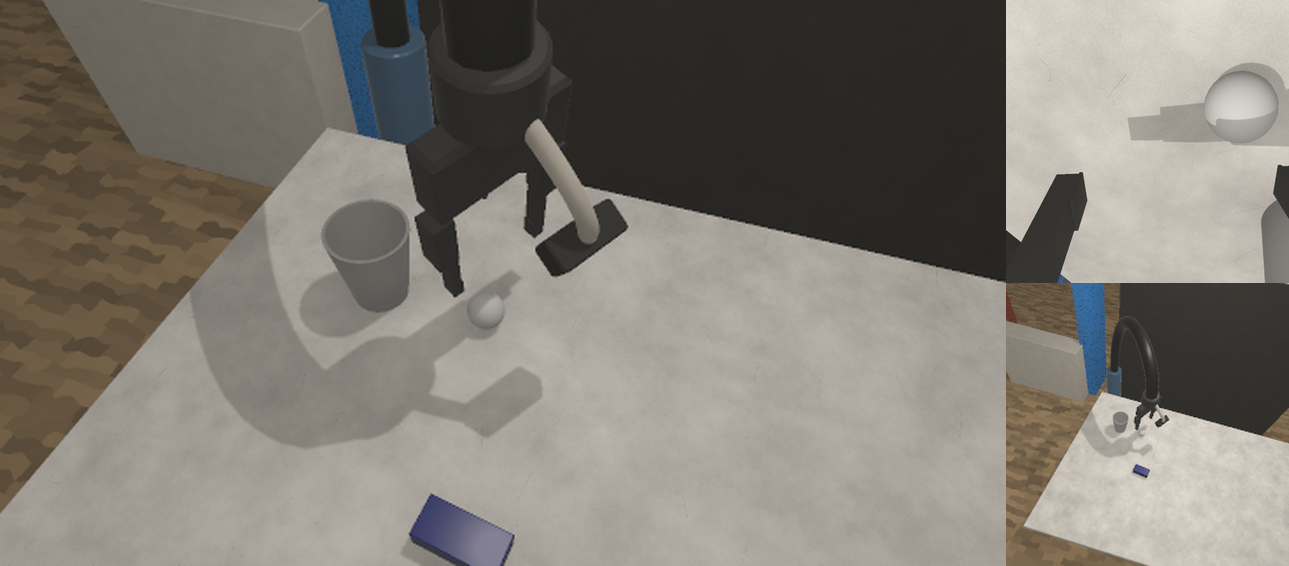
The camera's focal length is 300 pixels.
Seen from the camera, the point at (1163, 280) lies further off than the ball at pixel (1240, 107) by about 13.4 cm.
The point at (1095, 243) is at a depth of 24.1 cm.
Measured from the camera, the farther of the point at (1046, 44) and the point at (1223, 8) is the point at (1046, 44).
